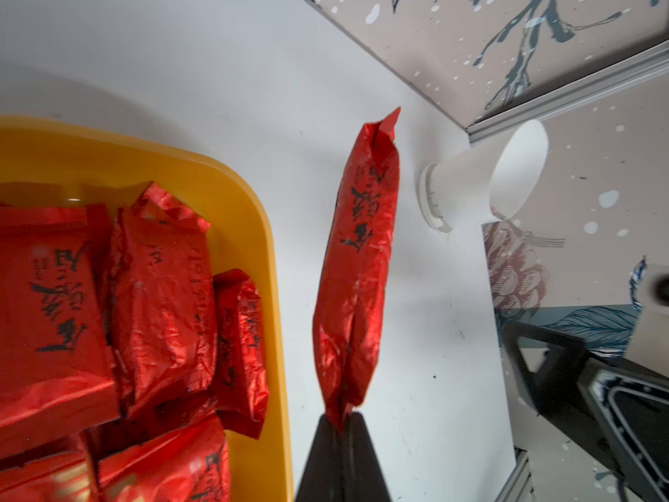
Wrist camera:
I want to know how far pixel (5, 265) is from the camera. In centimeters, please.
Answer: 14.2 cm
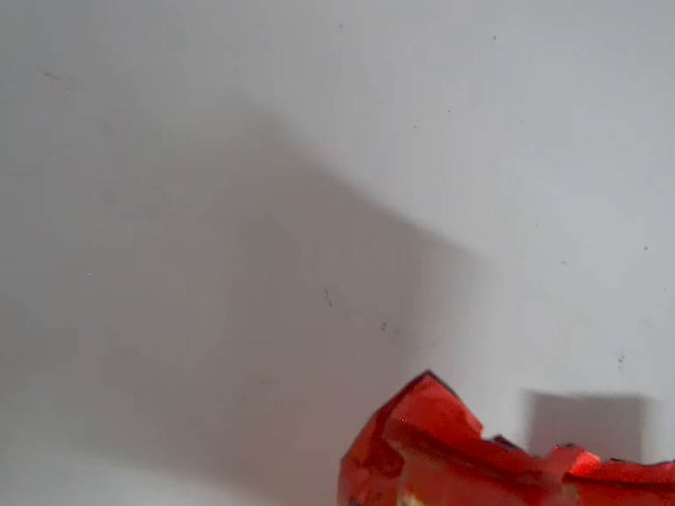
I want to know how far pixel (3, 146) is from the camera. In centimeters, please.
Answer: 13.7 cm
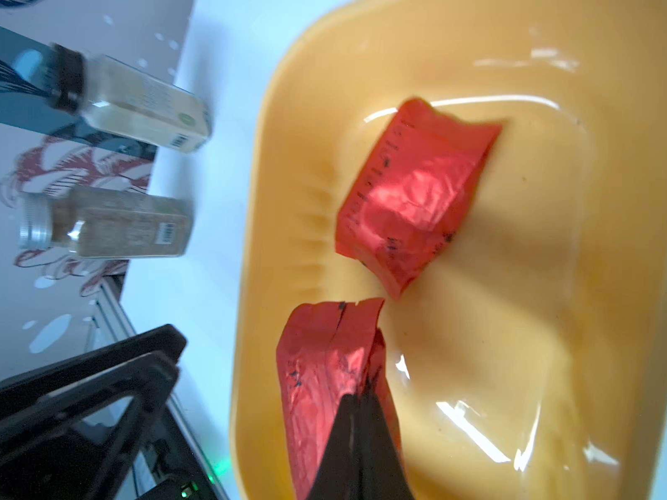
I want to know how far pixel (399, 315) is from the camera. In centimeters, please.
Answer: 17.0 cm
